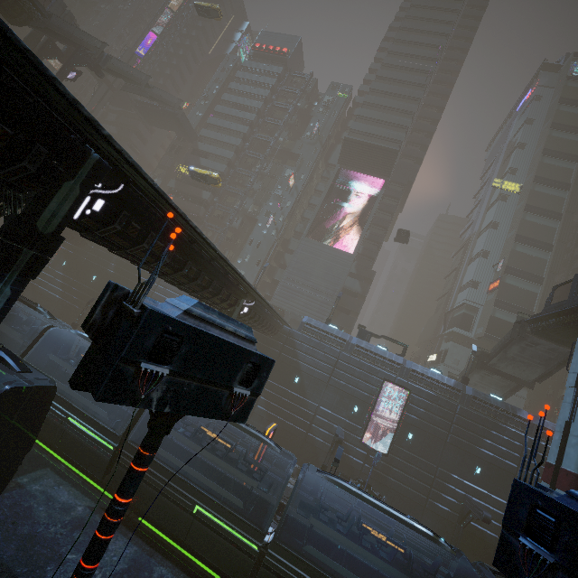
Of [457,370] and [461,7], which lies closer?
[457,370]

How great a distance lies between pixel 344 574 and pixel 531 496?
11618 millimetres

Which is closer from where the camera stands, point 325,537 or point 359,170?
point 325,537

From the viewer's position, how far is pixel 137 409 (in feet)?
49.1

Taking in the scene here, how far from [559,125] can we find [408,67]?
29507mm

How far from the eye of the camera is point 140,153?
64500mm

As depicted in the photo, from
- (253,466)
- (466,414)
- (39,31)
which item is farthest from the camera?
(39,31)

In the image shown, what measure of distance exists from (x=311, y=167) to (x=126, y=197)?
4952cm

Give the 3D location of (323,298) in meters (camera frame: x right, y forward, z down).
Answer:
(5.34, 44.41, 1.46)

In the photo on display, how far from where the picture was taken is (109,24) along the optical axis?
77.5 metres

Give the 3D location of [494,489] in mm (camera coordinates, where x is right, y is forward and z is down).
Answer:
(18307, 25750, 17824)

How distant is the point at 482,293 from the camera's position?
160ft

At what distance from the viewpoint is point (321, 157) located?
55875mm

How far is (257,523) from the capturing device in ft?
46.4

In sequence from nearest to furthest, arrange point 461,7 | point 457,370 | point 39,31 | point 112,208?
1. point 112,208
2. point 39,31
3. point 457,370
4. point 461,7

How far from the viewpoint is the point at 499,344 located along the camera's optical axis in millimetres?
30656

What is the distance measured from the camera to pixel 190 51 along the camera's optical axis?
222 ft

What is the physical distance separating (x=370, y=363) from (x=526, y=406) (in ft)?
147

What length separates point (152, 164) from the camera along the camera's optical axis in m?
68.7

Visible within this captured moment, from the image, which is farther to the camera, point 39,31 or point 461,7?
point 461,7

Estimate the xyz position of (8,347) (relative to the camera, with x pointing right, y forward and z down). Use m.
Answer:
(-18.50, 19.06, 3.84)

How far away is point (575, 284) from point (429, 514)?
22.9 m

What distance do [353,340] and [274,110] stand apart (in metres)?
50.4
